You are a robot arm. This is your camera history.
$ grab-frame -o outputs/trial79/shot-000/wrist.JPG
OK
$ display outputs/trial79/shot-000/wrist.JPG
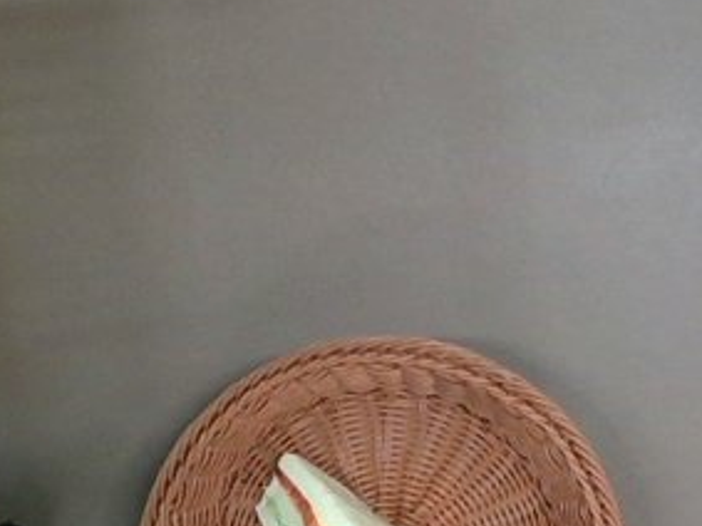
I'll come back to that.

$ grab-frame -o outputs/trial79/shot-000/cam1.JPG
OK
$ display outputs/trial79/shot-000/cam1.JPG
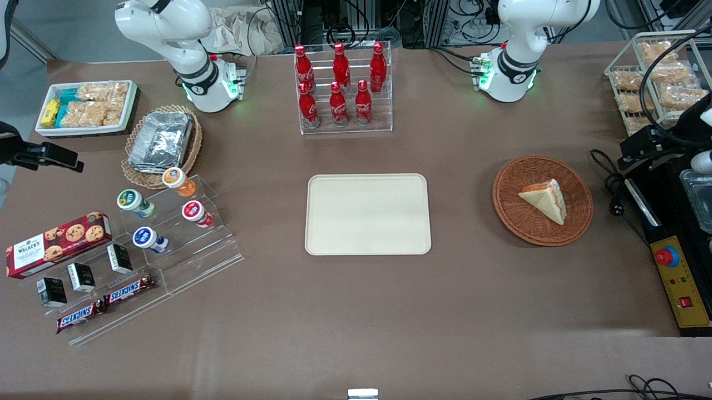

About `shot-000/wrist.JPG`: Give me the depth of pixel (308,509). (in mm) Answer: 558
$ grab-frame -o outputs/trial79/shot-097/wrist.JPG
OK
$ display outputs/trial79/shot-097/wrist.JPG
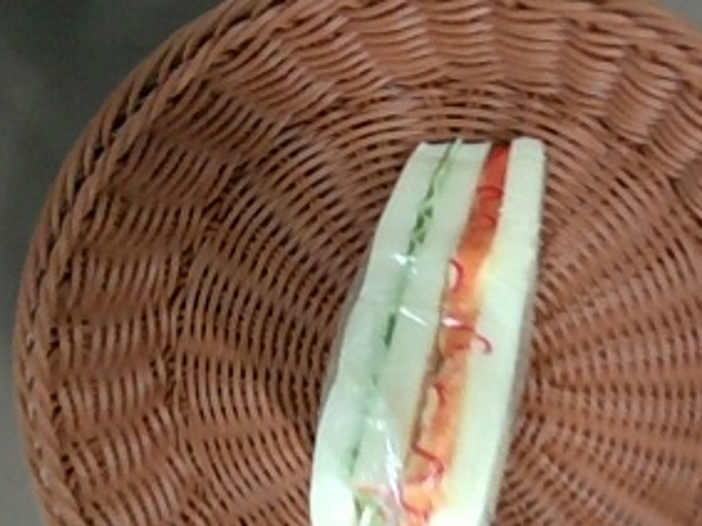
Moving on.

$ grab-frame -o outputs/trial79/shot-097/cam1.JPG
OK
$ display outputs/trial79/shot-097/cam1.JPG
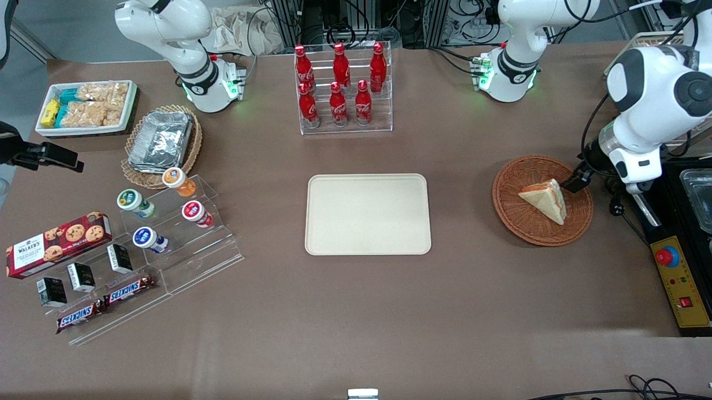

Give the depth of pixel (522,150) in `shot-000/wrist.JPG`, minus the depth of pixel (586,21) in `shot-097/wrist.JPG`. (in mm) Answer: 312
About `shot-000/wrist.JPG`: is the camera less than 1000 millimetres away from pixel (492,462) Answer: Yes
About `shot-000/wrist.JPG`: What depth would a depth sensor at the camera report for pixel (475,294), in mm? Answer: 613
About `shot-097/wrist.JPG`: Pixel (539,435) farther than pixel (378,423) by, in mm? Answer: 87
